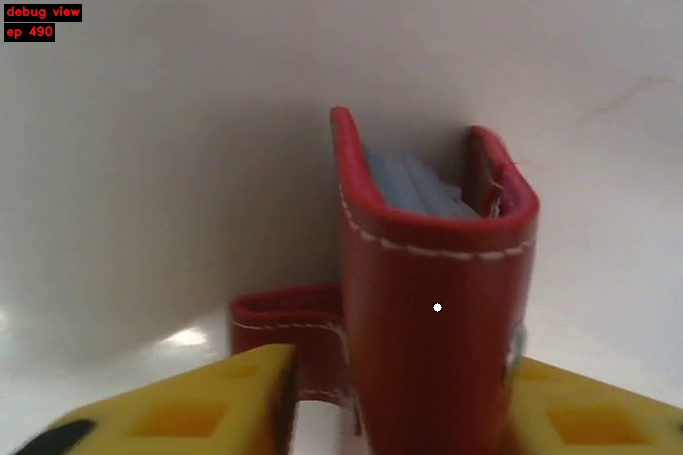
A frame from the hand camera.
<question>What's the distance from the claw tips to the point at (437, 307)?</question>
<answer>about 4.0 centimeters</answer>
